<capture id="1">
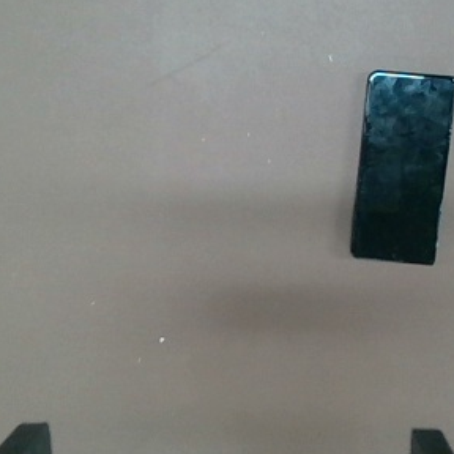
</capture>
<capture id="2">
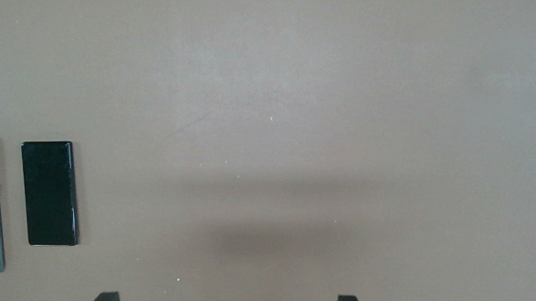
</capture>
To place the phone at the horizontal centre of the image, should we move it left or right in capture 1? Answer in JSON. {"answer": "left"}
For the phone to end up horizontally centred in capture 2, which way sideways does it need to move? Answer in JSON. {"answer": "right"}
